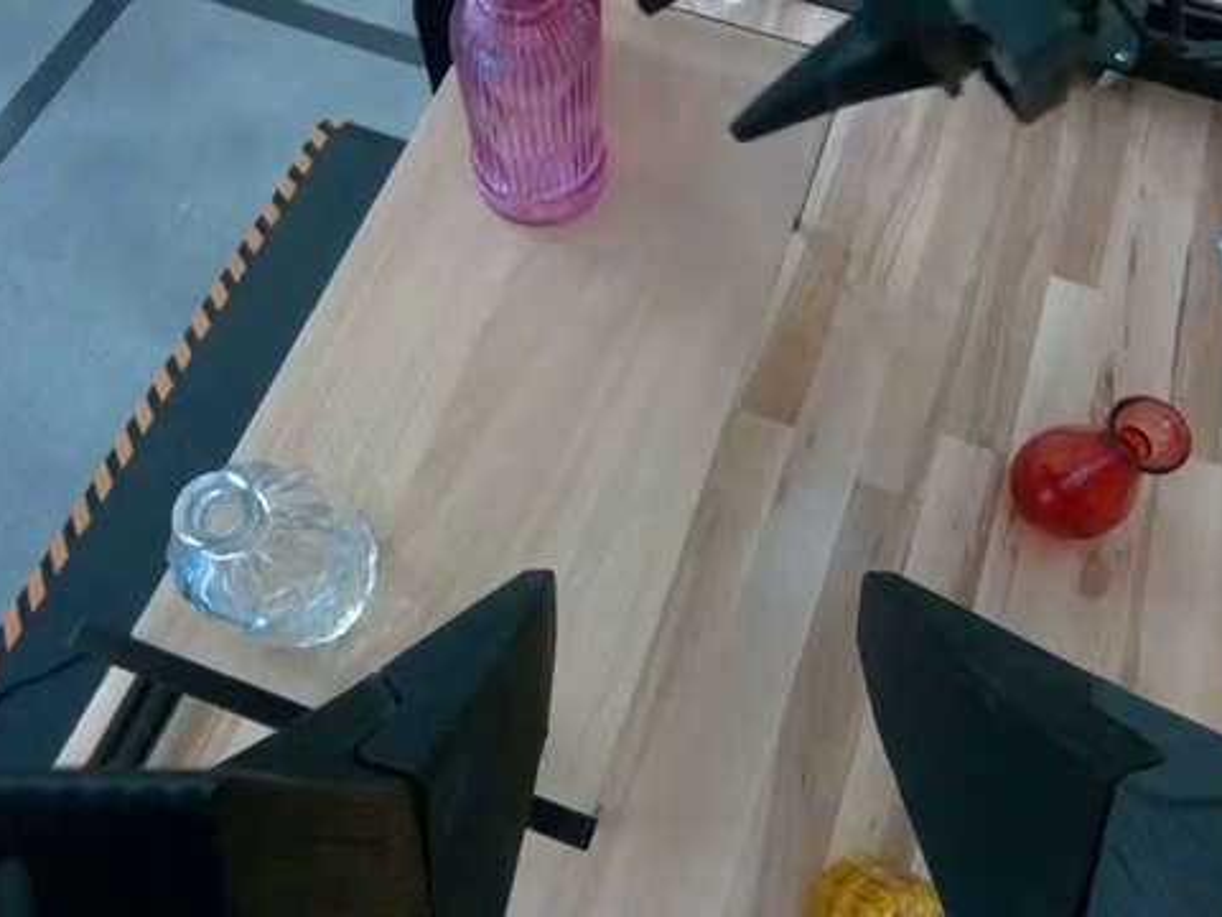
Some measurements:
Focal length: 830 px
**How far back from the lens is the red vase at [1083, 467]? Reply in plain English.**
Maybe 45.0 cm.

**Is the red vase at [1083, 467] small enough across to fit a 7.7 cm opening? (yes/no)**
Yes.

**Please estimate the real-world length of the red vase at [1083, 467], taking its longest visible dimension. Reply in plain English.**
I'd say 10.1 cm.

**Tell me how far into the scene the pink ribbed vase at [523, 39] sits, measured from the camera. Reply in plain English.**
About 32.3 cm from the camera.

